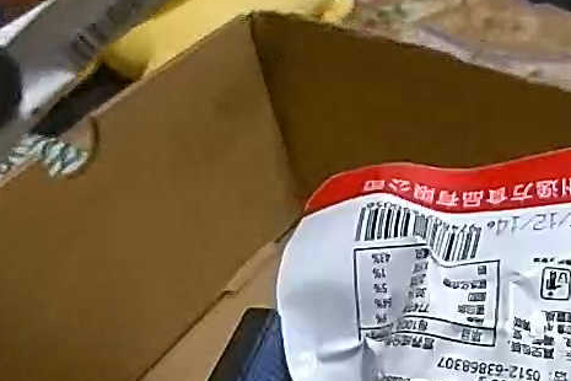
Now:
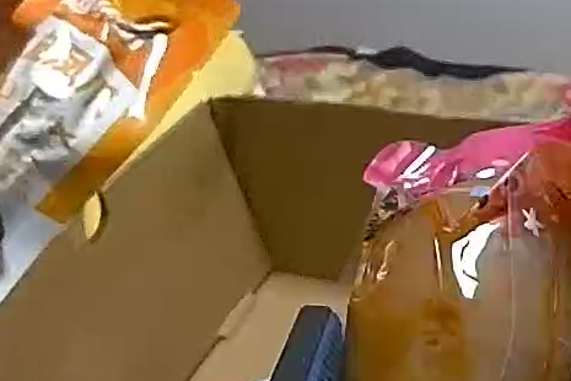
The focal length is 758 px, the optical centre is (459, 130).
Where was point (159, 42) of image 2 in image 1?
moved
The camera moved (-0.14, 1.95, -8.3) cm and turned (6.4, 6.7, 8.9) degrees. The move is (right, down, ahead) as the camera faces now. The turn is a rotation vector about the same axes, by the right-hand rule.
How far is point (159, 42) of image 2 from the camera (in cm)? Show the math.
Match in image 1: it moved, so can't triangulate
Depth ≈ 19.5 cm
